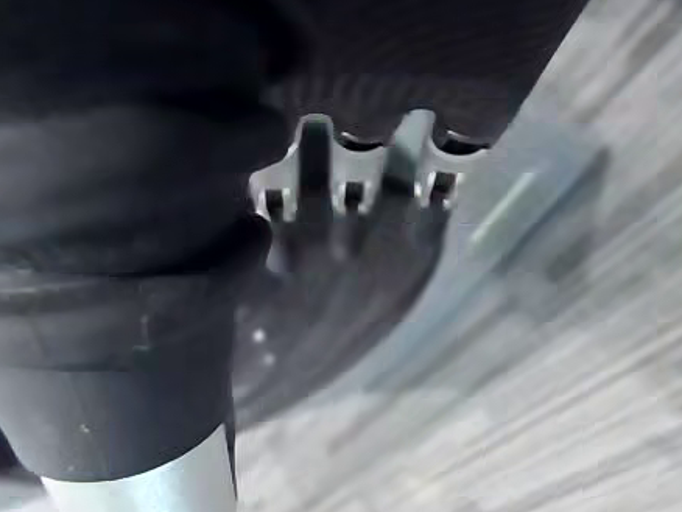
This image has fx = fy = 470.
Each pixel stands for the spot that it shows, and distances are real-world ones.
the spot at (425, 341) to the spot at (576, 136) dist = 380 millimetres.
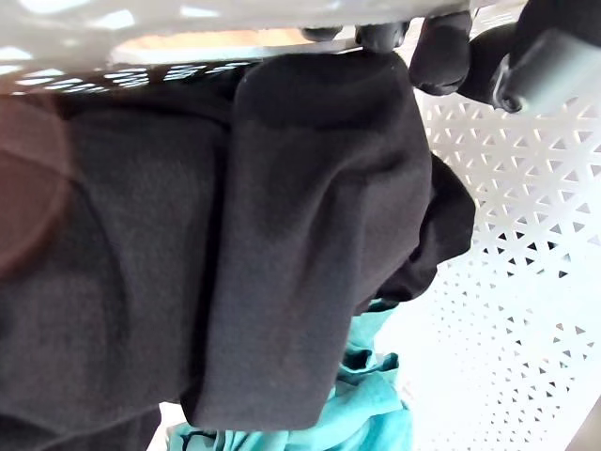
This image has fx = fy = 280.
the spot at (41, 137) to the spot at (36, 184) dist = 9 millimetres.
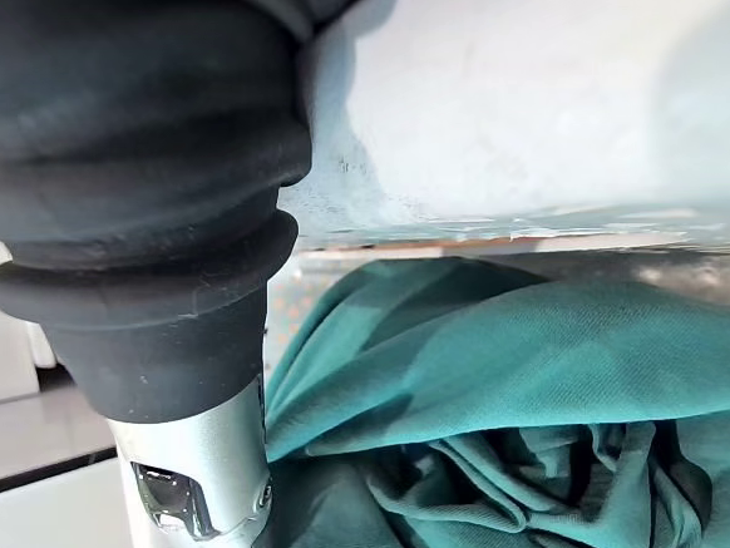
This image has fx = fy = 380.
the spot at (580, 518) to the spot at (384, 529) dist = 51 millimetres.
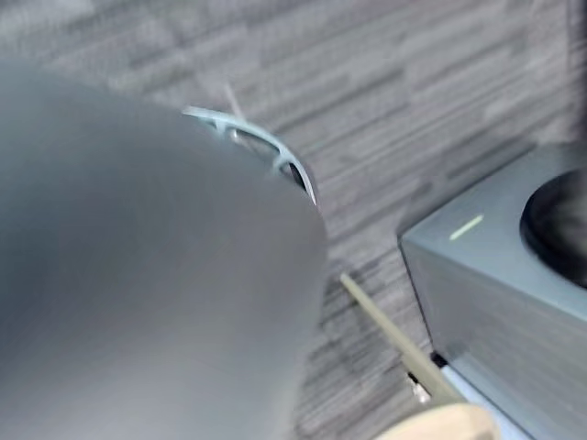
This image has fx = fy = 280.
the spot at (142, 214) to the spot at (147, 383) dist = 90 millimetres.
